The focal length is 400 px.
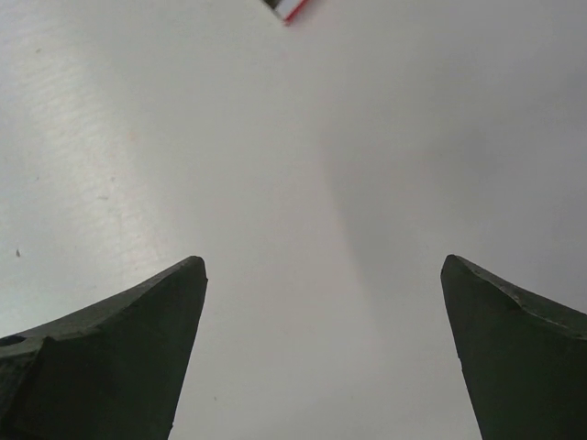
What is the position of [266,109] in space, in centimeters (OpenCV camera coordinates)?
(-1.5, -6.3, 22.8)

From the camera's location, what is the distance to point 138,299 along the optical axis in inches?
4.03

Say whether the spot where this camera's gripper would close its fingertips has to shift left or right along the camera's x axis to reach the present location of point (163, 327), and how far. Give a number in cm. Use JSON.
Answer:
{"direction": "left", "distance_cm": 4.7}

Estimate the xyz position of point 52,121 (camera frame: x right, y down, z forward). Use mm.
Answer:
(-133, -55, 230)

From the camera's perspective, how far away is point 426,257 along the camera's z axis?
0.820 feet

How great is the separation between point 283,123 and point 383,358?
0.17m

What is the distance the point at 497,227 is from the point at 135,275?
0.762ft

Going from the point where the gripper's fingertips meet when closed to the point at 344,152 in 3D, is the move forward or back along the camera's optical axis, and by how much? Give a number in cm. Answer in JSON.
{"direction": "forward", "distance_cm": 8.5}

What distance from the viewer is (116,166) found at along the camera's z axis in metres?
0.24

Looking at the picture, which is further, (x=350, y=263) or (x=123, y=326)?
(x=350, y=263)

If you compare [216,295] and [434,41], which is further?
[216,295]

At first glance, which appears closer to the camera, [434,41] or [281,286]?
[434,41]

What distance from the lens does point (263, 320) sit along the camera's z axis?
0.857 feet

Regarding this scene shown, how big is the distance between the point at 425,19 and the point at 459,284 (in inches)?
6.35

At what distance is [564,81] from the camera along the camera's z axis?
0.728 feet

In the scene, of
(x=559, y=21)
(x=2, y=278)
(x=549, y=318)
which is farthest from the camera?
(x=2, y=278)

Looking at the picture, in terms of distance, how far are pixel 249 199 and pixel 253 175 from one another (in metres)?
0.01

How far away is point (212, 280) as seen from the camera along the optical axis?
254 millimetres

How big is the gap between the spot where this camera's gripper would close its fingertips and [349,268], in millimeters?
107

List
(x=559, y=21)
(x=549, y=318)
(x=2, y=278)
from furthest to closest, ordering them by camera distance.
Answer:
(x=2, y=278) → (x=559, y=21) → (x=549, y=318)

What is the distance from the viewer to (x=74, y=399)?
7.5cm

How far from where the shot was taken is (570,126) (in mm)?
229

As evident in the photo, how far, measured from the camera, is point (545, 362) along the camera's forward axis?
0.253ft

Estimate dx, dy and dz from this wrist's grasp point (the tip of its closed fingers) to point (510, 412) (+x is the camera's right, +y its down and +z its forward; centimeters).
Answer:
(4.2, 3.0, -5.7)

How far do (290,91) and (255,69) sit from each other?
22mm

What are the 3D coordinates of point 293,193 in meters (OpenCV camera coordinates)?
(0.000, -0.016, 0.240)

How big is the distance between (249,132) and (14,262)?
0.16 m
